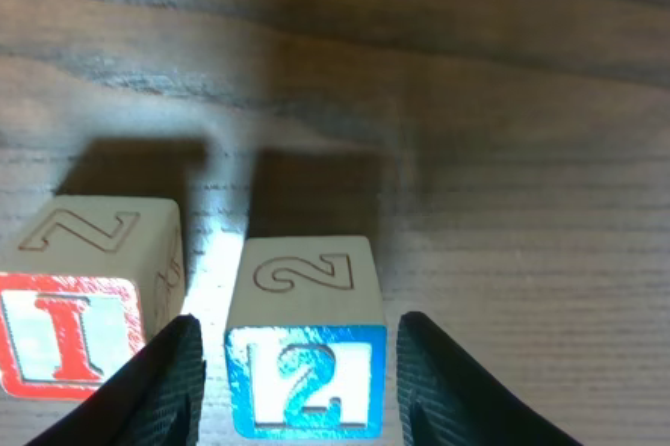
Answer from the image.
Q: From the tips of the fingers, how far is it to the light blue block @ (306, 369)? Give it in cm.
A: 0.9
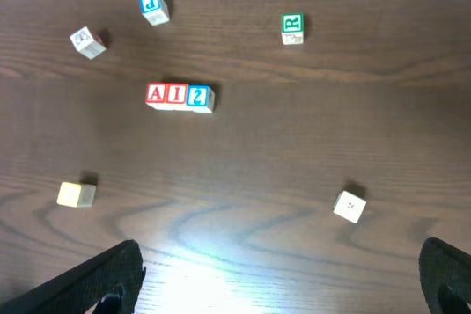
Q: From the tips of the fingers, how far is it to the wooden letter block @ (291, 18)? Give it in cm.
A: 37.4
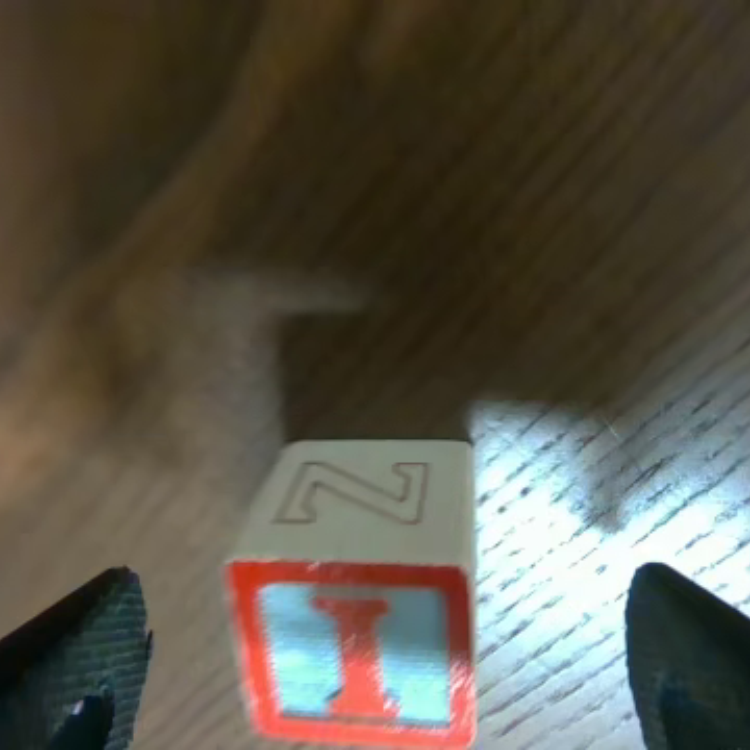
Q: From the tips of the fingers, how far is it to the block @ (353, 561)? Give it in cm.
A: 2.1
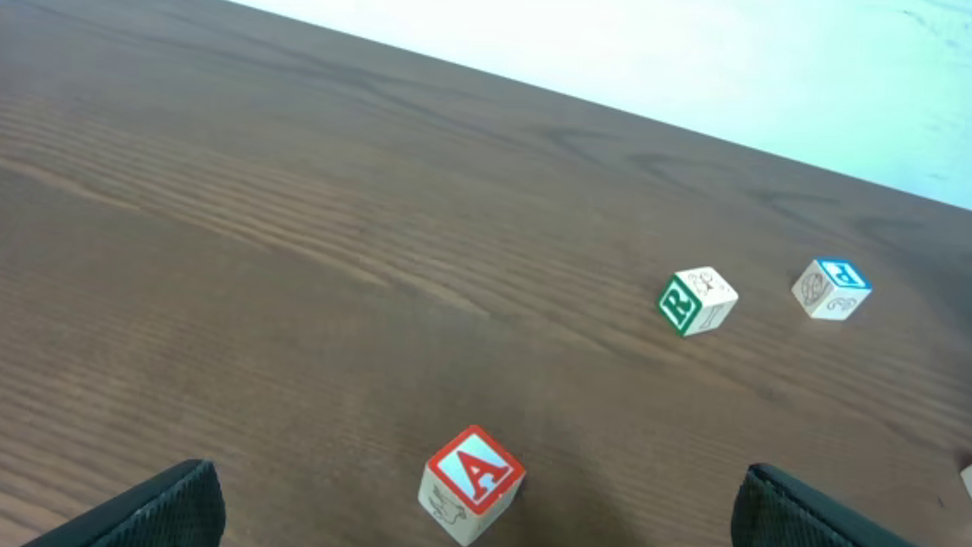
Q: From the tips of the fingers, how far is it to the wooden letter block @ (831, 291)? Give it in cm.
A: 36.0
